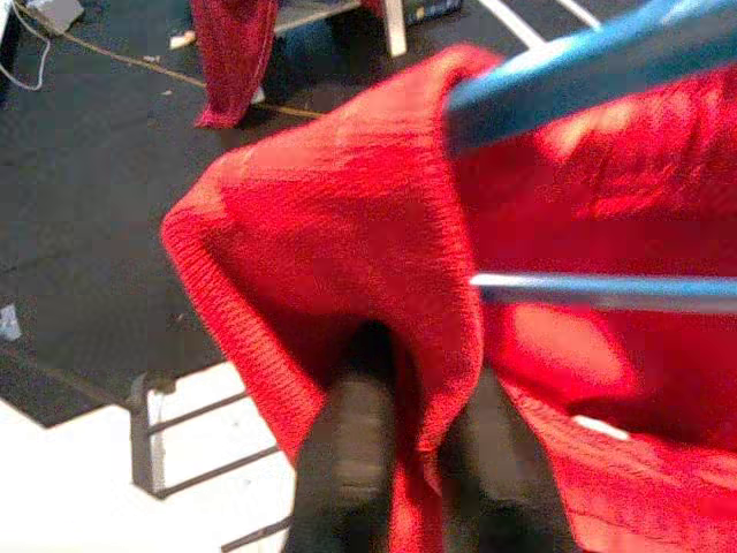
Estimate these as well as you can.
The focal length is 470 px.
Operator: Say the depth of the spot at pixel (346, 129). In cm, please. Roughly is fine.
Robot: 6
Operator: camera to the spot at pixel (286, 199) distance pls
In cm, please. Roughly is fine.
Robot: 7
Operator: What is the depth value of the spot at pixel (388, 290) in cm? Roughly is fine.
Robot: 7
Operator: Which of these two is further from the camera: the spot at pixel (716, 180), the spot at pixel (172, 492)?
Robot: spot at pixel (172, 492)
